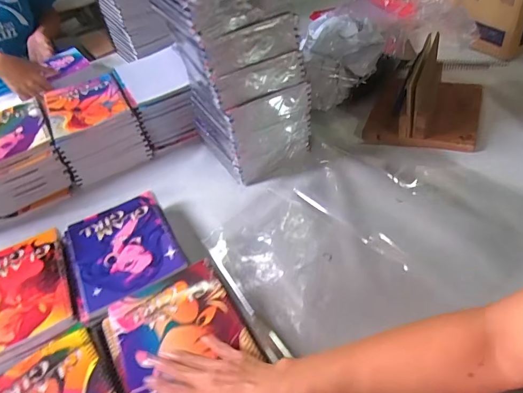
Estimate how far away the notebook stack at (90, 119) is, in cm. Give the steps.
Opposite edges: (71, 75), (120, 173)
True size ≈ 22.4 cm
Size in the image = √((120 - 71)² + (173 - 75)²) = 110 px
Focal length ≈ 410 px
Distance = focal length · true size / size in the image = 410 · 22.4 / 110 = 83.5 cm
